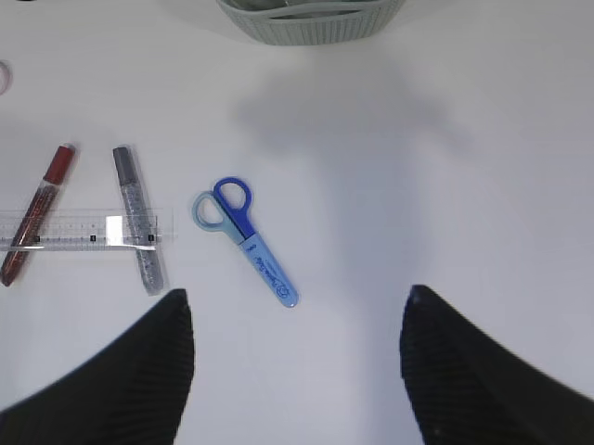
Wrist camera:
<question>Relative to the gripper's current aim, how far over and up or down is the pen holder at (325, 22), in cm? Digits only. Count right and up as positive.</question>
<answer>[2.7, 5.7]</answer>
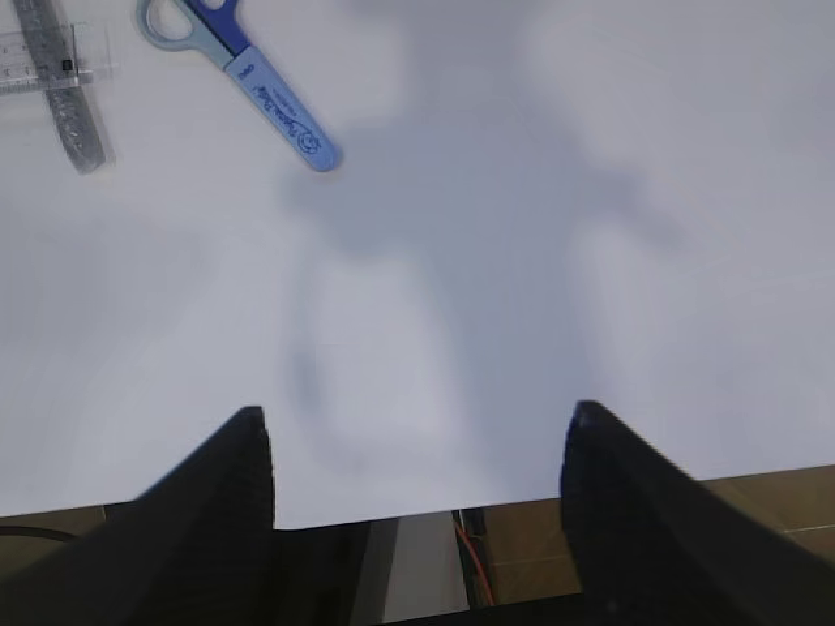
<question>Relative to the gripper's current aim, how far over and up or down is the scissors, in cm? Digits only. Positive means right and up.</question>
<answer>[-8.9, 5.4]</answer>
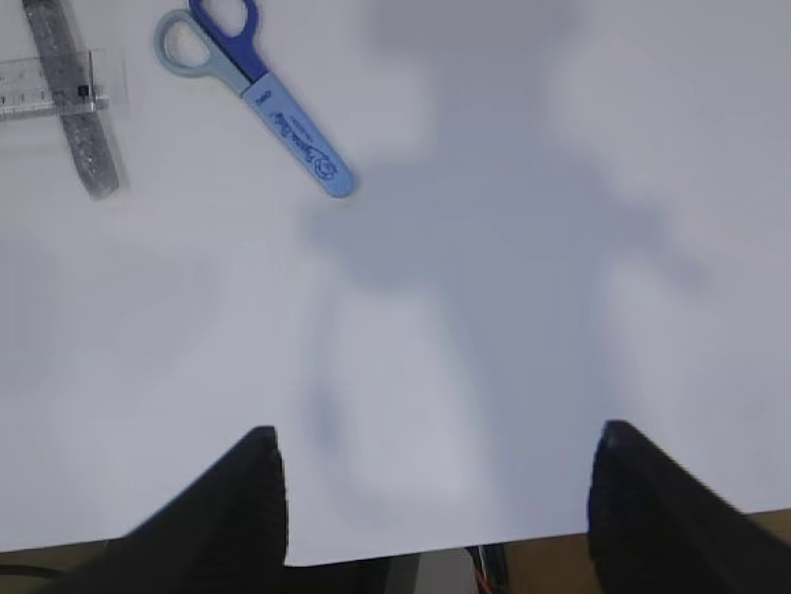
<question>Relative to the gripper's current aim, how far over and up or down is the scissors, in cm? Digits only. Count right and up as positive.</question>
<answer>[-9.2, 4.4]</answer>
